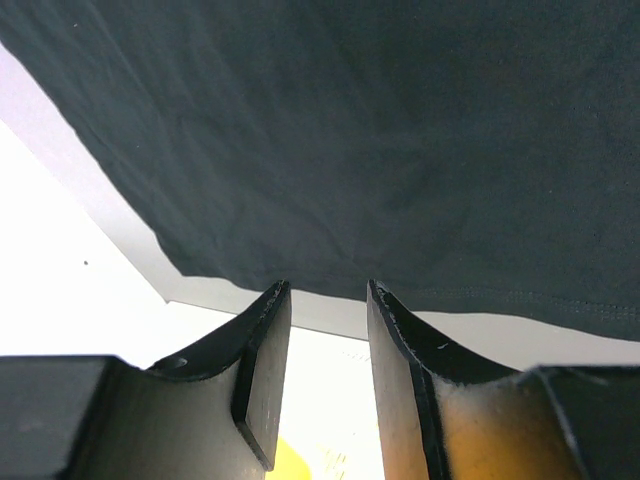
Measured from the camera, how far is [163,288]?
0.49 metres

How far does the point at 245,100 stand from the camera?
0.681 feet

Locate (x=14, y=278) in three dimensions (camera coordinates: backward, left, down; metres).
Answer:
(-0.391, 0.315, 0.038)

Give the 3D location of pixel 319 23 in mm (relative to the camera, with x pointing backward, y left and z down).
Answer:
(-160, 2, -89)

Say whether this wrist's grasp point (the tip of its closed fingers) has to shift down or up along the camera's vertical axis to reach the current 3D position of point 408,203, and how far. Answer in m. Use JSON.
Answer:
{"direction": "up", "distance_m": 0.039}

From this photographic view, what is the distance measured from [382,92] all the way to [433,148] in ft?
0.11

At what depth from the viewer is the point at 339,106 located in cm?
18.3

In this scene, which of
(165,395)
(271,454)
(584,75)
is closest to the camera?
(165,395)

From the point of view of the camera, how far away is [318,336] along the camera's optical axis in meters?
0.36

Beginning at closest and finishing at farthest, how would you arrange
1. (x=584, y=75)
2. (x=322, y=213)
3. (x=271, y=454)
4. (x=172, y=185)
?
(x=271, y=454), (x=584, y=75), (x=322, y=213), (x=172, y=185)

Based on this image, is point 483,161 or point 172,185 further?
point 172,185

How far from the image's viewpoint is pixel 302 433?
29.6 cm

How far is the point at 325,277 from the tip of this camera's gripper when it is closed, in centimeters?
13.8

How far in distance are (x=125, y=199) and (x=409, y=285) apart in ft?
0.87

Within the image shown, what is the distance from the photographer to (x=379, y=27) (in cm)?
15.0

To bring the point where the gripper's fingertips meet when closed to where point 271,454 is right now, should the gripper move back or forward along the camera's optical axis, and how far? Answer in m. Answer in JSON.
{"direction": "back", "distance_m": 0.048}

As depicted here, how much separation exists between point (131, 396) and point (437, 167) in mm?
167

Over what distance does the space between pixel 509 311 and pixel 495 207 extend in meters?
0.07

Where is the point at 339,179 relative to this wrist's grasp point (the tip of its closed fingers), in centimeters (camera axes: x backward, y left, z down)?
(-6.6, -0.7, -5.3)

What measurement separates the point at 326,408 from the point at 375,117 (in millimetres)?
226

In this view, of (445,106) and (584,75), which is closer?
(584,75)

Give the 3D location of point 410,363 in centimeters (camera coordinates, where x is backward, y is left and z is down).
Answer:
(-7.4, -1.6, 2.3)

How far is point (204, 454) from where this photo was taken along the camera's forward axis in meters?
0.06

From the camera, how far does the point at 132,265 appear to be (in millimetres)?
488

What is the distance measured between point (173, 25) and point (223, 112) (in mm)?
48

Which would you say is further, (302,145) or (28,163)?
(28,163)

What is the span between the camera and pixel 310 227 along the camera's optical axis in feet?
0.84
